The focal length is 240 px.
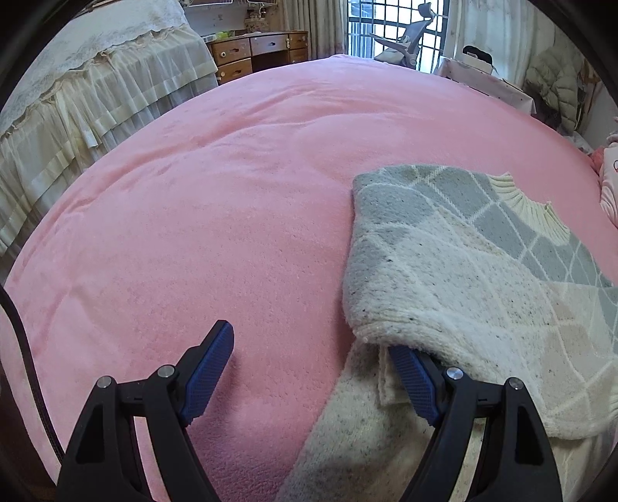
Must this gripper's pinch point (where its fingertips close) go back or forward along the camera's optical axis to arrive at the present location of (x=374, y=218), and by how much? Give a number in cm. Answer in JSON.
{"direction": "forward", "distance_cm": 3.4}

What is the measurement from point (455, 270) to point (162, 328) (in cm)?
19.8

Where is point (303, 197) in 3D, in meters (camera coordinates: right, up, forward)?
(-0.004, 0.060, 0.214)

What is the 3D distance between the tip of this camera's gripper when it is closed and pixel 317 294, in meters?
0.030

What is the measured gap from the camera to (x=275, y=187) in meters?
0.222

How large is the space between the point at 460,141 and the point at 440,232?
0.284m

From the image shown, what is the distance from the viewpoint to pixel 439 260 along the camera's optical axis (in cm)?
13.3

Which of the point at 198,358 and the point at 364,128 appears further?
the point at 364,128

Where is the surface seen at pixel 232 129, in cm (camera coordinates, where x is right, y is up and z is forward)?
(-11.5, 20.2, 30.8)

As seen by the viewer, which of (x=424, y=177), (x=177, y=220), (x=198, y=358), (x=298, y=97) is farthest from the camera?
(x=298, y=97)

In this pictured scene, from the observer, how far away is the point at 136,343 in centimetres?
12.9

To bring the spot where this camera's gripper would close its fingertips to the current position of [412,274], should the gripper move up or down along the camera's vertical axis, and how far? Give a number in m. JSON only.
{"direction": "up", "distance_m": 0.029}

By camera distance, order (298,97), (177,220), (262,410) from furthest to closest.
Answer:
(298,97)
(177,220)
(262,410)

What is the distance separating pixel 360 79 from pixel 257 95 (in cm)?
32.4

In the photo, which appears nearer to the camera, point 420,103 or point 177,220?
point 177,220

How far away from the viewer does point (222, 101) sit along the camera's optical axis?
1.246 feet

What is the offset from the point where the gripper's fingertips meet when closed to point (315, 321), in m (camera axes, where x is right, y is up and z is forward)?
(0.005, -0.001, 0.014)

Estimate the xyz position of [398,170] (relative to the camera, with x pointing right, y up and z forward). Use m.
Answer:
(0.097, 0.100, 0.229)

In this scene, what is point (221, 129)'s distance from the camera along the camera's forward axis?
1.014 feet

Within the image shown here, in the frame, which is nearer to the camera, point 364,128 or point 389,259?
point 389,259

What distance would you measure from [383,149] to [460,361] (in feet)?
0.895

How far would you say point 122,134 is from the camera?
0.586 meters

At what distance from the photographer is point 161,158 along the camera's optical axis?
0.270 metres

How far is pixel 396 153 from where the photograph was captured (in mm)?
269

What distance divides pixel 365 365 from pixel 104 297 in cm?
20.9

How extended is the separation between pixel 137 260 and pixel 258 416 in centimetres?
15.9

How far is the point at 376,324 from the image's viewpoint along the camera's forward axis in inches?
3.94
